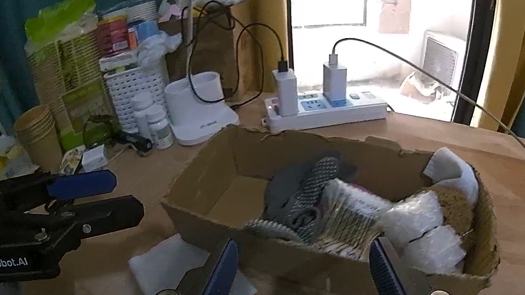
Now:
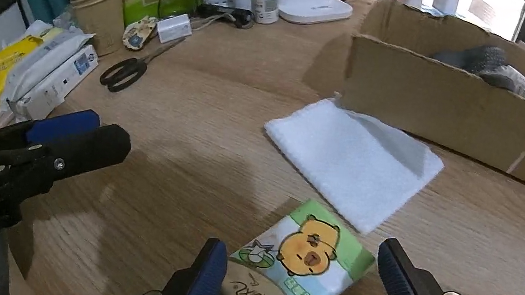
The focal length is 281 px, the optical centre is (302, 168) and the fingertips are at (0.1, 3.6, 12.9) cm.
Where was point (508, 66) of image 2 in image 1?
[335, 179]
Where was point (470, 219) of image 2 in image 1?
out of view
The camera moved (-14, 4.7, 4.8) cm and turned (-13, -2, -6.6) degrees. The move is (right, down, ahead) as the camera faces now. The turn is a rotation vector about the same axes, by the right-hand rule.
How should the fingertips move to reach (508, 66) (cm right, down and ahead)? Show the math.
Match in image 1: (335, 179)
Lens distortion: too large to triangulate
Depth ≈ 17.9 cm
Right of the camera ≈ 17.6 cm
Down from the camera ≈ -8.7 cm
From the fingertips = (right, down, depth) − fingertips = (17.6, -8.7, 17.9) − (0.1, 3.6, 12.9) = (17.5, -12.3, 5.0) cm
Is that point where the fingertips would close? no
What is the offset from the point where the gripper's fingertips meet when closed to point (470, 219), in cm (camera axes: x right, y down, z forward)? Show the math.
Match in image 1: out of view, so can't triangulate
Depth ≈ 15.9 cm
Right of the camera ≈ 11.1 cm
Down from the camera ≈ 3.3 cm
From the fingertips = (right, down, depth) − fingertips = (11.1, 3.3, 15.9) − (0.1, 3.6, 12.9) = (11.0, -0.3, 3.0) cm
Is that point where the fingertips would close? no
